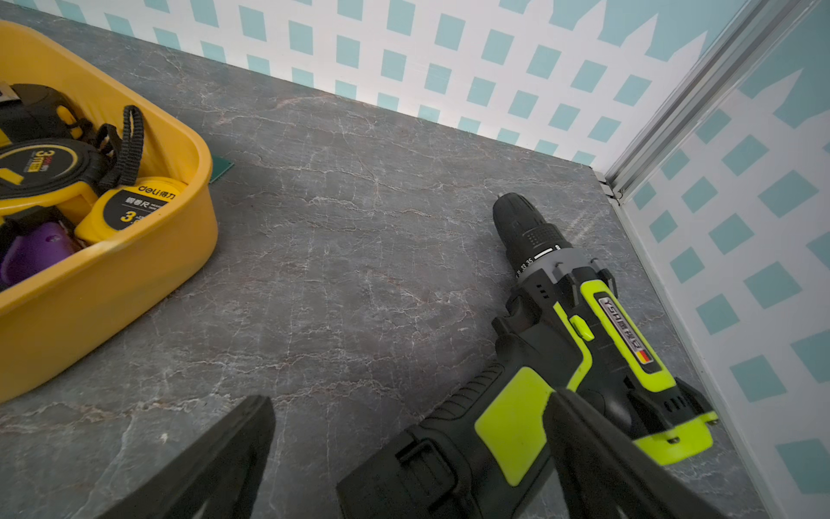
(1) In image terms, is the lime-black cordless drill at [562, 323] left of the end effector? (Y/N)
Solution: N
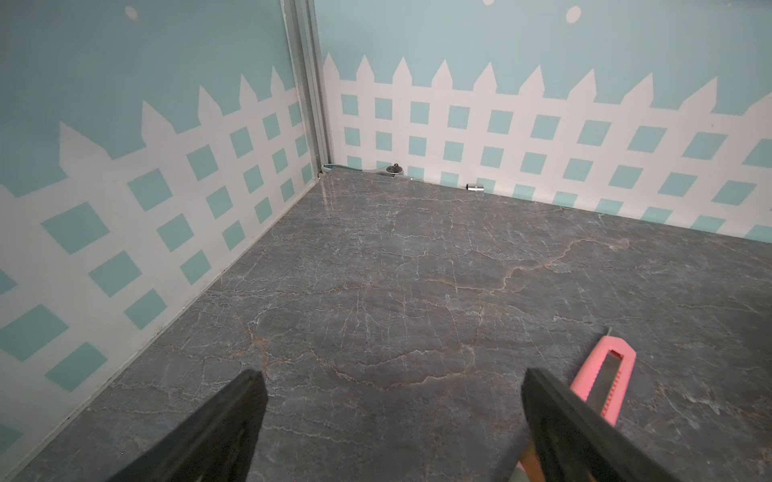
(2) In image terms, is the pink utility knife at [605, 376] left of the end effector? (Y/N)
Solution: N
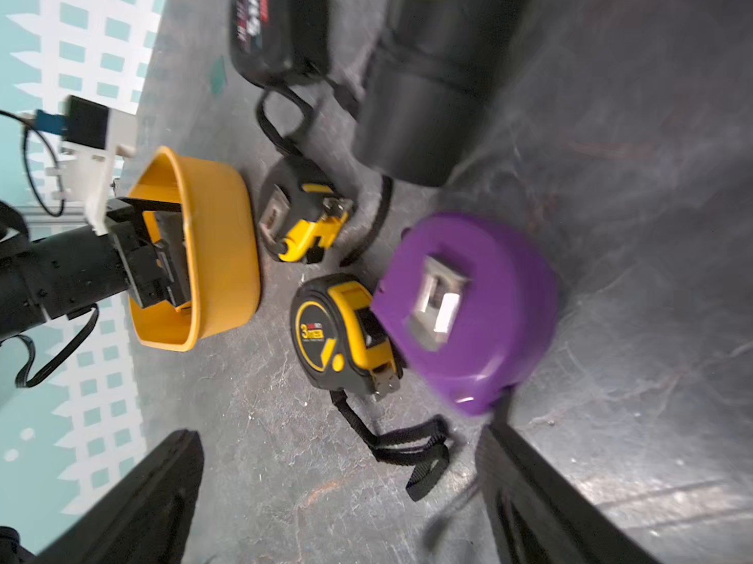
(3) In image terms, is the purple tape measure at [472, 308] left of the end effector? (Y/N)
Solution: N
